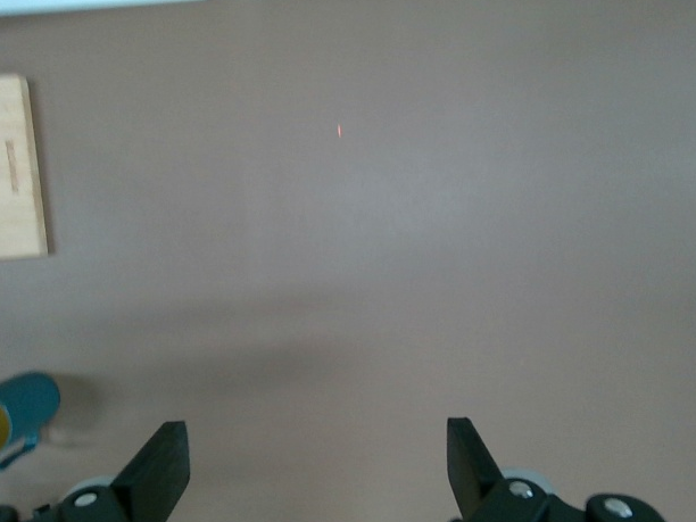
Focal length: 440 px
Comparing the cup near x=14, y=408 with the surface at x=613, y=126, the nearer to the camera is the cup near x=14, y=408.
